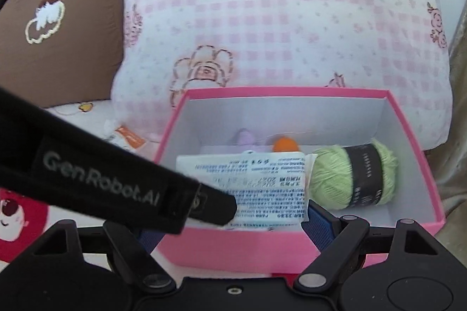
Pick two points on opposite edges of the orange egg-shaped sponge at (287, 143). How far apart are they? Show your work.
Real size ≈ 3.3 cm
Edge pixels: (273, 144), (296, 143)
Size in pixels = √((296 - 273)² + (144 - 143)²) = 23 px
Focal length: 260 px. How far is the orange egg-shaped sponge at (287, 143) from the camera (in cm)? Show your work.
Distance = focal length · real size / size in pixels = 260 · 3.3 / 23 = 37.3 cm
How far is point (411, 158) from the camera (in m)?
0.246
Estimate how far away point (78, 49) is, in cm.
44.4
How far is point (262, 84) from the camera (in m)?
0.382
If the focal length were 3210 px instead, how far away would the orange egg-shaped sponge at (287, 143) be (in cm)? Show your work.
Distance = focal length · real size / size in pixels = 3210 · 3.3 / 23 = 460.6 cm
